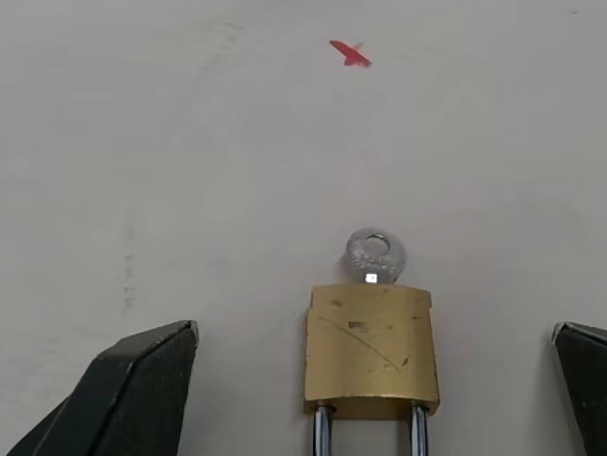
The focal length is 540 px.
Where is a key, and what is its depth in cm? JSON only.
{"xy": [374, 253], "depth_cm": 11.1}
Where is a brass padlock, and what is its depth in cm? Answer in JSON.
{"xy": [371, 352], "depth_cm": 9.4}
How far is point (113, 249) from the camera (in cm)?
11.6
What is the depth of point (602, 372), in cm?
8.3
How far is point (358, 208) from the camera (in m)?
0.122
